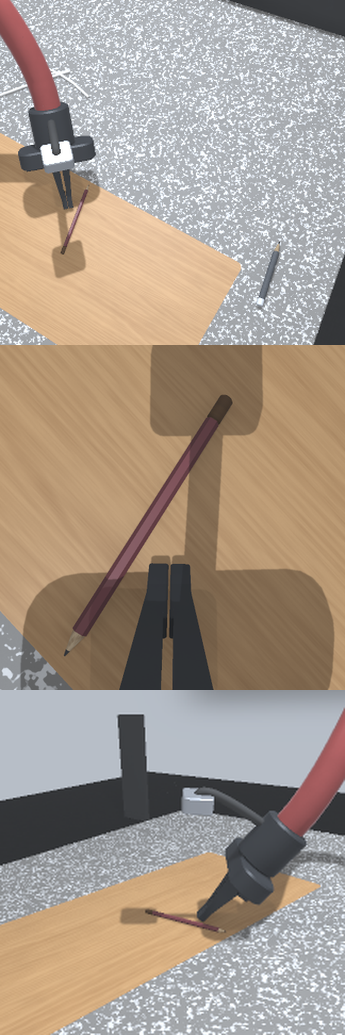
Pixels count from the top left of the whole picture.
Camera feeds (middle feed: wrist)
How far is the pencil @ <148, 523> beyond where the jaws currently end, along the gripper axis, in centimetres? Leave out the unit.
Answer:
1.3
